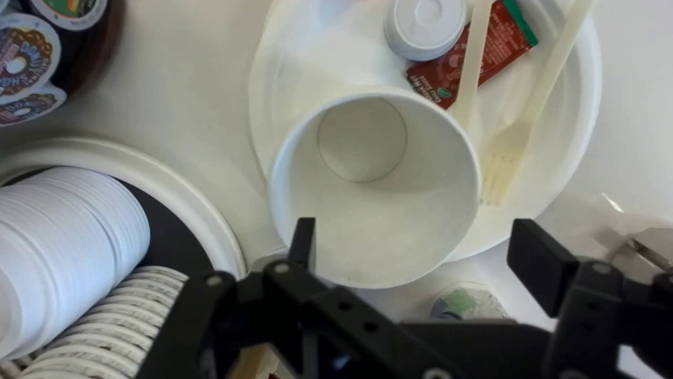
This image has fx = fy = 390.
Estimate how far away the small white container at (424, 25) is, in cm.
23.5
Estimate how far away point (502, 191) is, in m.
0.27
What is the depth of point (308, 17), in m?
0.23
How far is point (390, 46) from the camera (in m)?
0.25
